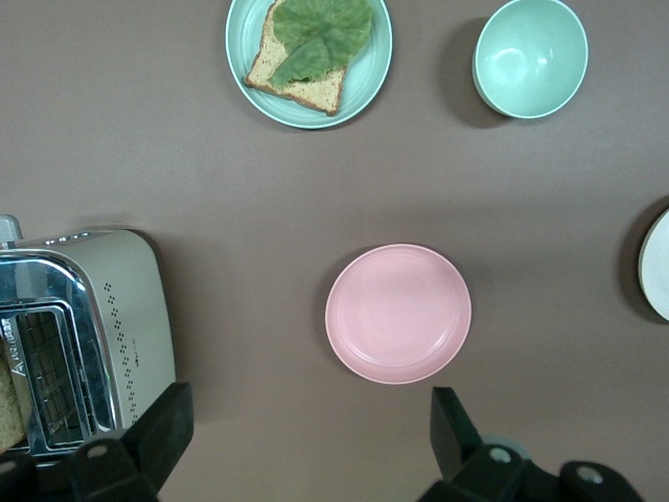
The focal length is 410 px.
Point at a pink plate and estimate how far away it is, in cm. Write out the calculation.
Location: (398, 311)
Endpoints: (325, 313), (470, 313)
Apparent size = 470 - 325 = 145 px
True size ≈ 19.8 cm
Depth = focal length · true size / apparent size = 410 · 19.8 / 145 = 56.0 cm
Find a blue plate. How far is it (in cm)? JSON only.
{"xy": [368, 70], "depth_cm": 50.0}
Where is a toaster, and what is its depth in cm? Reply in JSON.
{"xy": [87, 339], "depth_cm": 37.5}
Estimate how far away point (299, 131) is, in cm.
51.7
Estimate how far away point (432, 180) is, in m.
0.538
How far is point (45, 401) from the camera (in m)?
0.404
